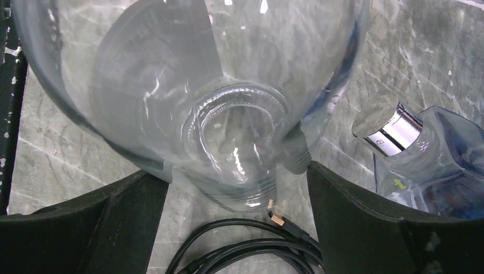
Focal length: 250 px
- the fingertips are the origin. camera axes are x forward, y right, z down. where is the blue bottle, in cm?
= (-0.6, 11.1, -1.3)
